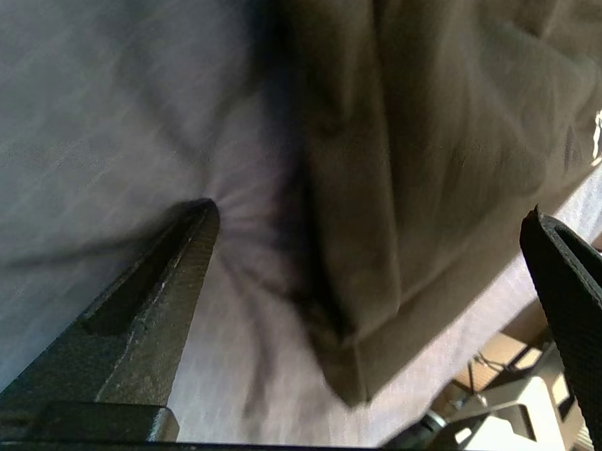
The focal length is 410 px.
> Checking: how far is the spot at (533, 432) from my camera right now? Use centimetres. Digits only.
43.7
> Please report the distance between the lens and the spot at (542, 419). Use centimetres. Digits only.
45.5
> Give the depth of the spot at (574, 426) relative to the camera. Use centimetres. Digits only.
49.8
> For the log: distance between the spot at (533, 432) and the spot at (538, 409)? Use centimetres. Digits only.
2.9
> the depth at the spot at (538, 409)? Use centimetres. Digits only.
45.3
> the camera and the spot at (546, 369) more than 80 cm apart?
no
